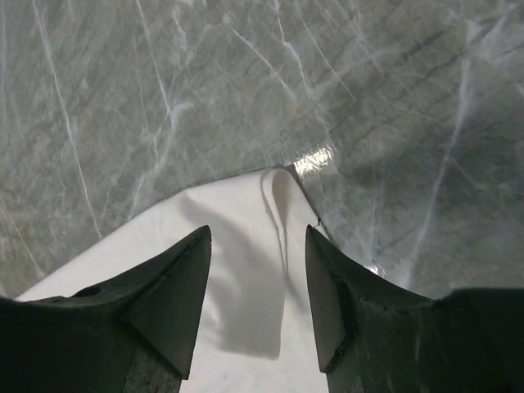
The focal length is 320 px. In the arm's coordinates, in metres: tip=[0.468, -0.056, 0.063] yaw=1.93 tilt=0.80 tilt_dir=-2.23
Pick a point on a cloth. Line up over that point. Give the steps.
Cloth: pixel (255, 339)
Spot straight below the gripper: (299, 211)
Gap right in the image ≈ -0.023 m
Gap up in the image ≈ -0.087 m
Image right, in the arm's axes = (cos(yaw), sin(yaw)) = (cos(1.93), sin(1.93)) = (-0.352, 0.936)
Image up, in the arm's axes = (-sin(yaw), cos(yaw)) = (-0.936, -0.352)
Move = gap right · image right + gap up · image up = -0.023 · (-0.352, 0.936) + (-0.087) · (-0.936, -0.352) = (0.090, 0.009) m
Target = tip + move = (0.468, -0.056) + (0.090, 0.009) = (0.558, -0.047) m
Distance to move = √(0.090² + 0.009²) = 0.090 m
Lined up before moving (within 0.02 m)? 0.090 ≥ 0.02, so no
